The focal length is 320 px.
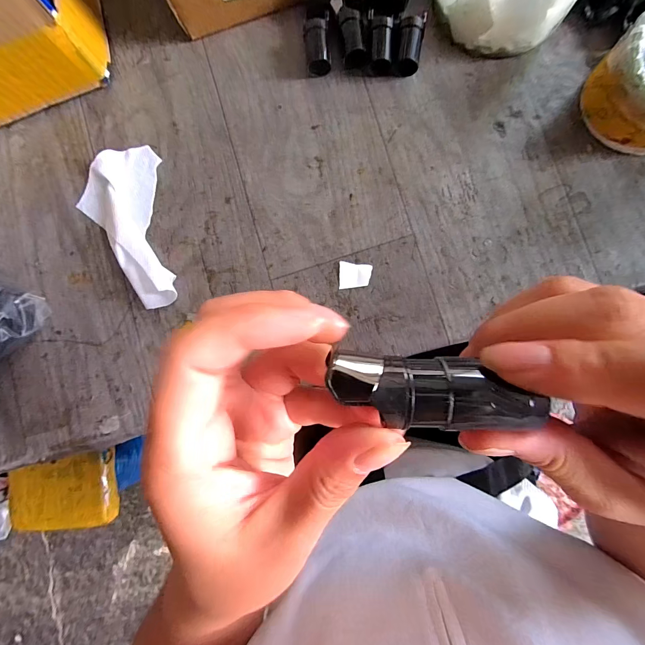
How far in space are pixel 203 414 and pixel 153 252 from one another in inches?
8.98

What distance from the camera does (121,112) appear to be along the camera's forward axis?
29.6 centimetres

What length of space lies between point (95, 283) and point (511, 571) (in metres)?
0.388

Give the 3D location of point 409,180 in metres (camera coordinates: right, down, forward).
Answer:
(0.074, -0.120, 0.272)

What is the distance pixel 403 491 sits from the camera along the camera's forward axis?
0.312 meters

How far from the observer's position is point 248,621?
0.236 metres

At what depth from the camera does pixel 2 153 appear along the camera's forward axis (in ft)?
0.995

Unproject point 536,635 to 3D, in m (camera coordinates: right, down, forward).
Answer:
(0.113, 0.165, 0.171)

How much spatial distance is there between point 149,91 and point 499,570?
0.468 meters

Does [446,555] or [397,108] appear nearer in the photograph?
[446,555]

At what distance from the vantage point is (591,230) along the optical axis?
25.8 centimetres

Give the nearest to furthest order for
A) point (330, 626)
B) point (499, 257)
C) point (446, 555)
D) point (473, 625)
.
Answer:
point (473, 625), point (330, 626), point (446, 555), point (499, 257)

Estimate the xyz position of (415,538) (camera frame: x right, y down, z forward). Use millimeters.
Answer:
(77, 178, 266)

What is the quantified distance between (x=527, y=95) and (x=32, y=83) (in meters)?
0.419

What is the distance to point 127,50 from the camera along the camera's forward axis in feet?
0.978

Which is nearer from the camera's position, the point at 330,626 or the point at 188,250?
the point at 330,626

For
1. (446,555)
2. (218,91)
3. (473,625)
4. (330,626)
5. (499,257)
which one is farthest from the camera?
(218,91)

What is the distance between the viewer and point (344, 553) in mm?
275

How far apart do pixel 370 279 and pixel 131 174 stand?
23.2 centimetres

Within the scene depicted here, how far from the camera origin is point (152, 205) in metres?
0.289

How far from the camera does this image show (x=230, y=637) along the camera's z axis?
0.228 metres

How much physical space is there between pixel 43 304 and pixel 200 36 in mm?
277
